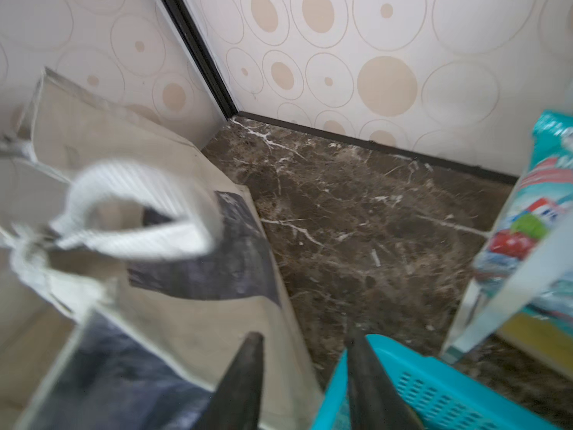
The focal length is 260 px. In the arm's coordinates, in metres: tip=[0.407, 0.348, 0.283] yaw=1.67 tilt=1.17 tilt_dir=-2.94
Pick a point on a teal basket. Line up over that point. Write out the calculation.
Teal basket: at (453, 403)
Going straight down, the gripper lands at: (359, 396)
Offset right in the picture ≈ 0.080 m
Offset up in the picture ≈ -0.011 m
Picture right, in the arm's axes = (cos(yaw), sin(yaw)) = (cos(1.67), sin(1.67)) = (-0.099, 0.995)
Picture up, in the arm's axes = (-sin(yaw), cos(yaw)) = (-0.995, -0.099)
Move = offset right * picture right + offset up * picture up = 0.080 * (-0.099, 0.995) + (-0.011) * (-0.995, -0.099) = (0.003, 0.081) m
Target = tip + move = (0.407, 0.348) + (0.003, 0.081) = (0.410, 0.429) m
Distance to move = sqrt(0.003^2 + 0.081^2) = 0.081 m
Already lined up (within 0.02 m)? 0.081 >= 0.02, so no
